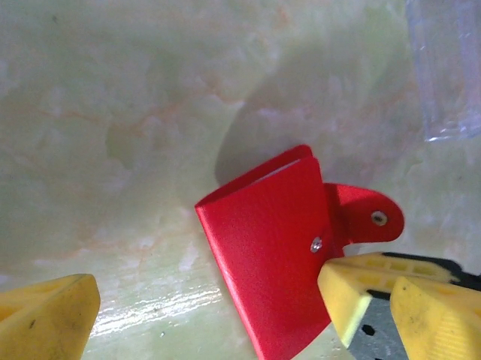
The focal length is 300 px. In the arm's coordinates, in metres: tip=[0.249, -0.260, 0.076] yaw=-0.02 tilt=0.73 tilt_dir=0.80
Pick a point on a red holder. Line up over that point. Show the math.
Red holder: at (263, 220)
Spot straight below the gripper: (180, 237)
Offset right in the picture ≈ 0.039 m
Offset up in the picture ≈ 0.008 m
Picture right, in the arm's axes = (cos(yaw), sin(yaw)) = (cos(-0.02), sin(-0.02)) = (1.000, -0.020)
Picture up, in the arm's axes = (-sin(yaw), cos(yaw)) = (0.020, 1.000)
Move = offset right · picture right + offset up · picture up = 0.039 · (1.000, -0.020) + 0.008 · (0.020, 1.000) = (0.039, 0.007) m
Goal = tip + move = (0.249, -0.260) + (0.039, 0.007) = (0.288, -0.253) m
Distance to move = √(0.039² + 0.007²) = 0.040 m
Lined up before the move (within 0.02 m)? 0.040 ≥ 0.02, so no
